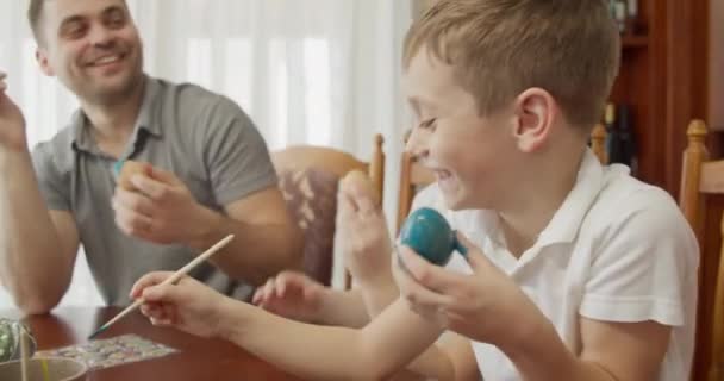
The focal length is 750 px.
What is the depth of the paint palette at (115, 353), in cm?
102.9
